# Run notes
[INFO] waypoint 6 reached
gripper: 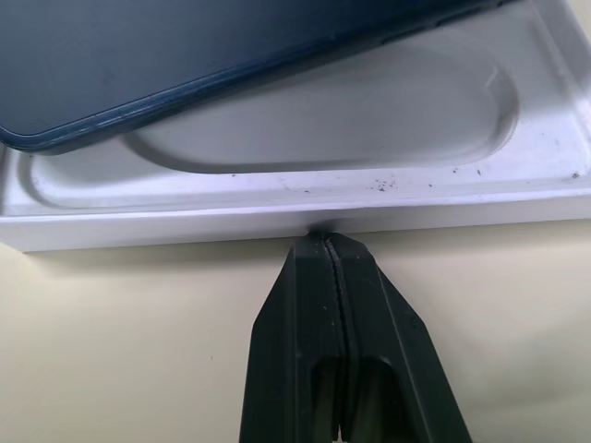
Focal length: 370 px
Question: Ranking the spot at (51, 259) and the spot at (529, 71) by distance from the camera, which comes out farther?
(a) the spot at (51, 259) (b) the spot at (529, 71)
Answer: (b) the spot at (529, 71)

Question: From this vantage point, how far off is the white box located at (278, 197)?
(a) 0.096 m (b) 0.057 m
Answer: (a) 0.096 m

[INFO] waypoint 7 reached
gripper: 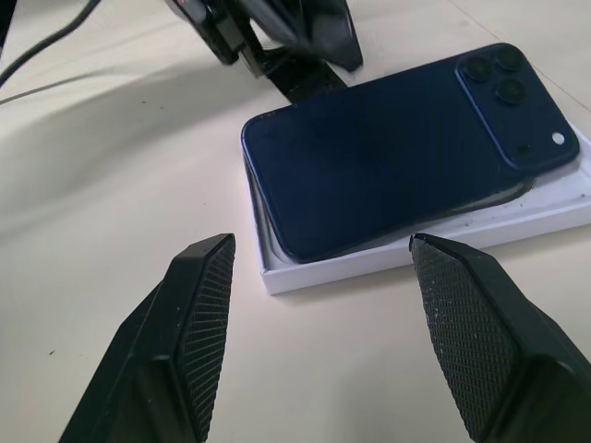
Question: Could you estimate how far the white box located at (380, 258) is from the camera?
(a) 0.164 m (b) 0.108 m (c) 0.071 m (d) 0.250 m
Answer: (a) 0.164 m

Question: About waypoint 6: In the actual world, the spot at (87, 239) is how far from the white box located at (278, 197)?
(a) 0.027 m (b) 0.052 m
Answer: (b) 0.052 m

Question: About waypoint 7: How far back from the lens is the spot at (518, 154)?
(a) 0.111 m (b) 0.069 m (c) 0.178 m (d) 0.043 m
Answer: (c) 0.178 m

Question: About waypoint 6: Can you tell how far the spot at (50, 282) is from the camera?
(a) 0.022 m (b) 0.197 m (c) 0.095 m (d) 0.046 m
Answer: (c) 0.095 m

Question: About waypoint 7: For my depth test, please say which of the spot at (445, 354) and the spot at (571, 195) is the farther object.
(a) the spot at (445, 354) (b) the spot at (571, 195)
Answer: (b) the spot at (571, 195)

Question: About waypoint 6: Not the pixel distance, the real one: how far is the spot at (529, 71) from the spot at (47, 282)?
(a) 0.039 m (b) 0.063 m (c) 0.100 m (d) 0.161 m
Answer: (d) 0.161 m

